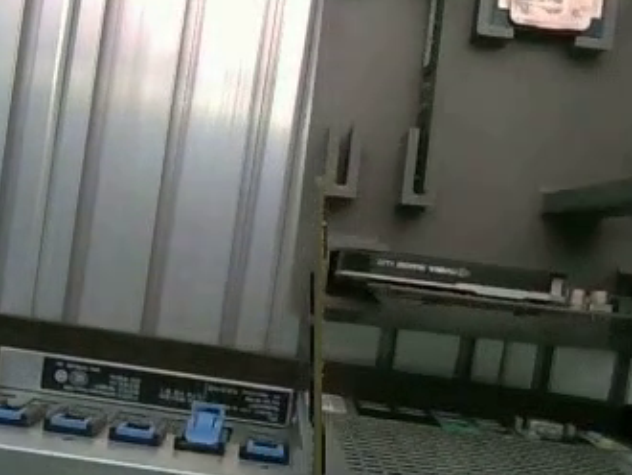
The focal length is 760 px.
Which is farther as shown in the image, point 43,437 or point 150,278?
point 150,278

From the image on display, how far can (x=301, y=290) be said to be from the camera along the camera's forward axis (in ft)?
1.22

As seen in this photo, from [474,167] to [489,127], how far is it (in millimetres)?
21

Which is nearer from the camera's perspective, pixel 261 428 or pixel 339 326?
pixel 261 428

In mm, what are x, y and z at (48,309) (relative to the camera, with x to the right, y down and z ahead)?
(-133, 36, 369)

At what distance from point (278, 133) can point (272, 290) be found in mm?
78

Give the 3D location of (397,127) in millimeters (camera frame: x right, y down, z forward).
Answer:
(39, -52, 367)

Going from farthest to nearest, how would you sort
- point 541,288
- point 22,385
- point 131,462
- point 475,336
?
point 475,336
point 22,385
point 541,288
point 131,462

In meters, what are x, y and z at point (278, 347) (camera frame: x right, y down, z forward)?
(-0.019, 0.055, 0.375)

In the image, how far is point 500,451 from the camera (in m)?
0.29

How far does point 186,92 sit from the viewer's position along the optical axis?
0.38 meters

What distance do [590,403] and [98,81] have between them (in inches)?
11.34

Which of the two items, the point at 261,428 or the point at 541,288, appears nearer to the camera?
the point at 541,288

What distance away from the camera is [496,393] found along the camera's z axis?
1.207 ft

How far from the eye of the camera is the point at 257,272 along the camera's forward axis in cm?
37.5

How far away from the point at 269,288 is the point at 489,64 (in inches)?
5.99

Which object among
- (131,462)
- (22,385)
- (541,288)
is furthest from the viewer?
(22,385)

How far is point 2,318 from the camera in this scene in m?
0.35

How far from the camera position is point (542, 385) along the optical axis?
0.38 m

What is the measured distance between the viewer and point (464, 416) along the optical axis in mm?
359

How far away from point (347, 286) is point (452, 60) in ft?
0.43

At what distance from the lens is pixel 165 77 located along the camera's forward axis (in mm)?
375

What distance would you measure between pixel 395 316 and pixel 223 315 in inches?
3.36
